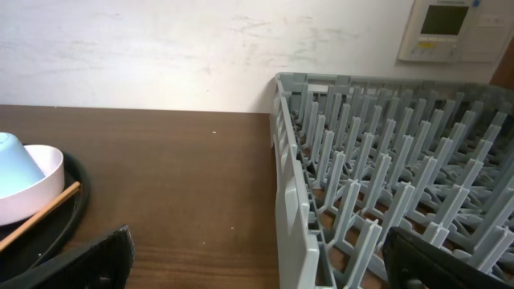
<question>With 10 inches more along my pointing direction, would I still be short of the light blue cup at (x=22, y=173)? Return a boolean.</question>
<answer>False</answer>
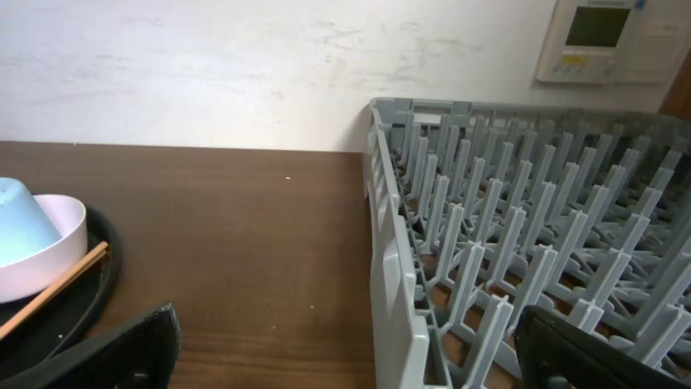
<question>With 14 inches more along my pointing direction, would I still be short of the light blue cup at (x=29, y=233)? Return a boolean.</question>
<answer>False</answer>
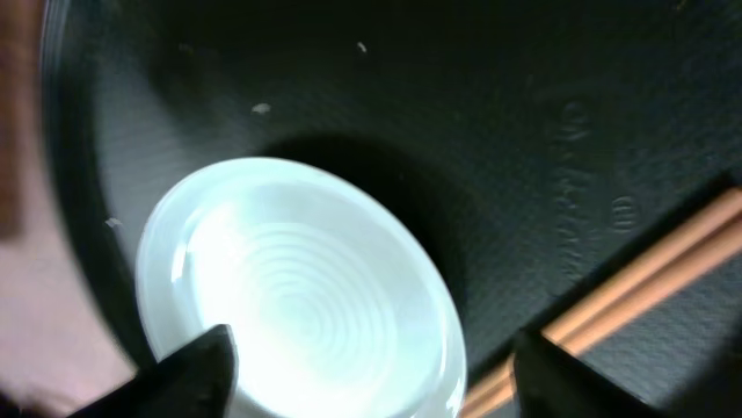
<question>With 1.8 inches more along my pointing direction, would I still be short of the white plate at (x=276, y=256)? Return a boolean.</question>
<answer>True</answer>
